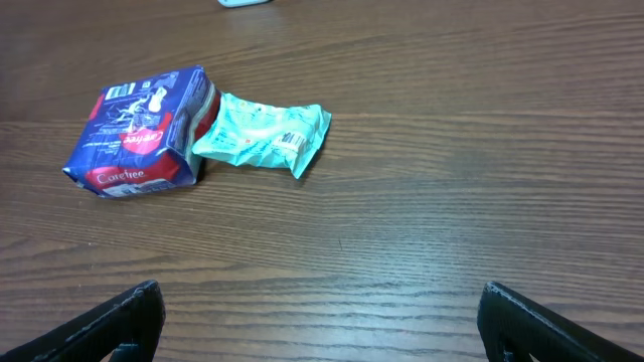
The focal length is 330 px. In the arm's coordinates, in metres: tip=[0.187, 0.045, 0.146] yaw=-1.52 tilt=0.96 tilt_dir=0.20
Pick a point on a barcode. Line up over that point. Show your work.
Barcode: pixel (119, 91)
Going straight down, the gripper lands at: (363, 337)
Offset right in the picture ≈ -0.244 m
Offset up in the picture ≈ 0.236 m
Picture right, in the arm's axes = (cos(yaw), sin(yaw)) = (cos(-1.52), sin(-1.52)) = (0.051, -0.999)
Picture up, in the arm's axes = (-sin(yaw), cos(yaw)) = (0.999, 0.051)
Move = offset right × picture right + offset up × picture up = -0.244 × (0.051, -0.999) + 0.236 × (0.999, 0.051) = (0.223, 0.256) m
Goal = tip + move = (0.187, 0.045) + (0.223, 0.256) = (0.410, 0.301) m
Length of the move = √(0.223² + 0.256²) = 0.340 m
Lined up before moving (within 0.02 m)? 0.340 ≥ 0.02, so no
